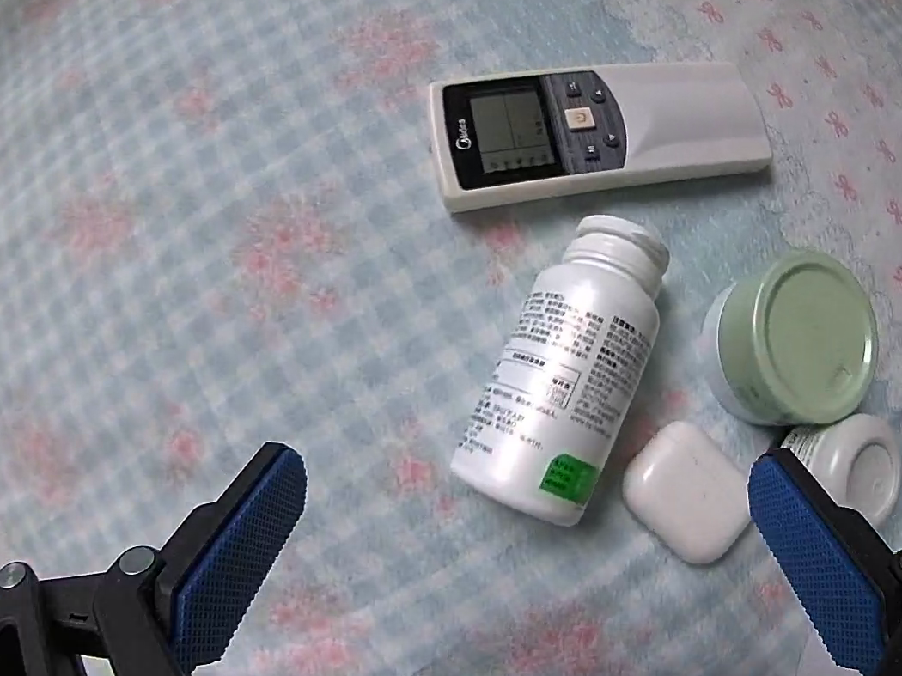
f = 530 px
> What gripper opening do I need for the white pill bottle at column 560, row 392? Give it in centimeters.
4.6 centimeters
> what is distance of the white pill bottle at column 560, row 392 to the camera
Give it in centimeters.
16.4 centimeters
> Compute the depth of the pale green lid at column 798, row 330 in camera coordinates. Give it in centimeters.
18.6 centimeters
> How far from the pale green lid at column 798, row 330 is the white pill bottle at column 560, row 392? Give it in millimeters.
98 millimeters
